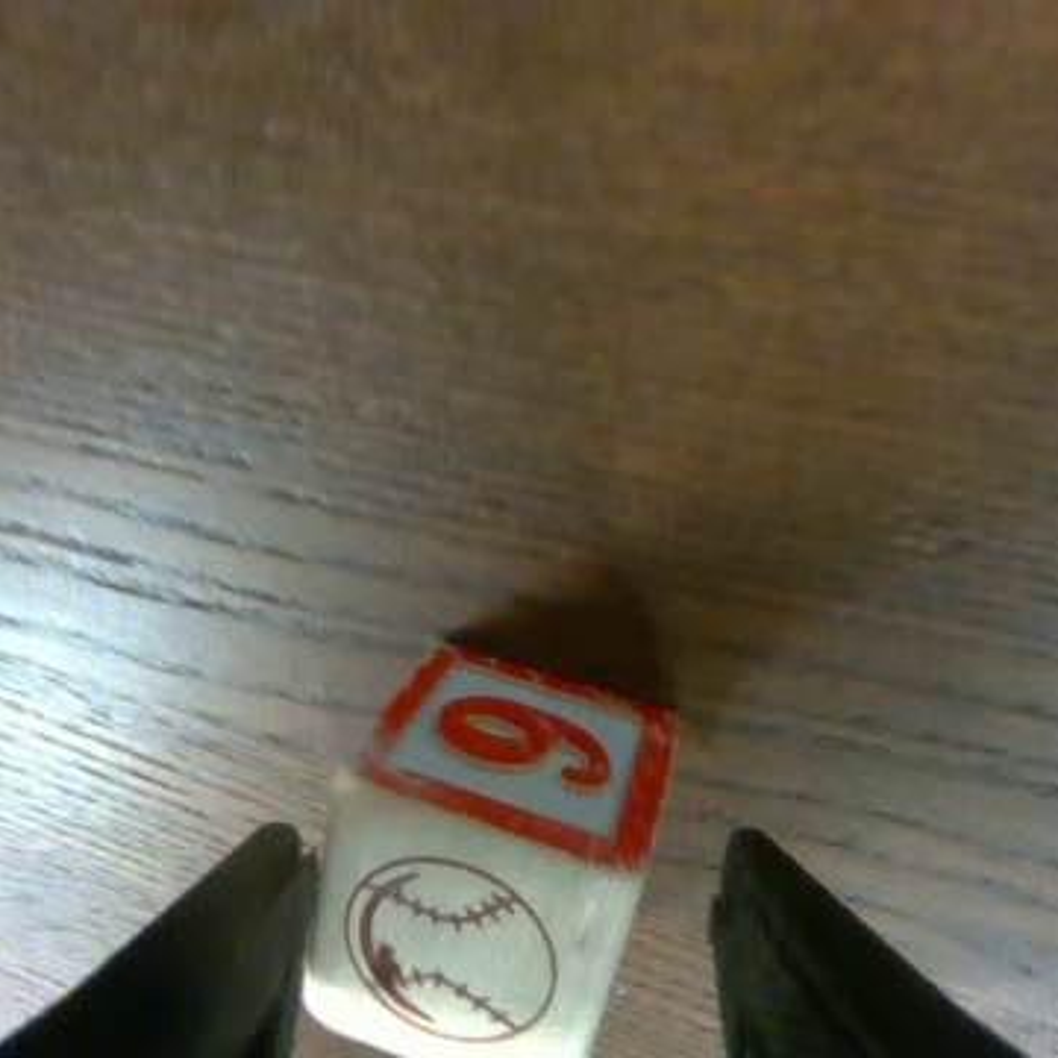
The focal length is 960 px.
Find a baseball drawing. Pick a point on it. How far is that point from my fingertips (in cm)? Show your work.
Where the fingertips would meet: pixel (503, 876), depth ≈ 9.5 cm
Baseball drawing: pixel (445, 936), depth ≈ 8.6 cm
Forward = object depth - fingertip depth = 8.6 - 9.5 = -0.9 cm
Right of the fingertips ≈ -0.5 cm
Down from the fingertips ≈ 0.2 cm
Total distance = sqrt(forward^2 + right^2 + down^2) = sqrt((-0.9)^2 + (-0.5)^2 + 0.2^2) = 1.0 cm
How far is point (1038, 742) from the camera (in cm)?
9.9
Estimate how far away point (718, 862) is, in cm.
11.3
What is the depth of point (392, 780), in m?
0.087
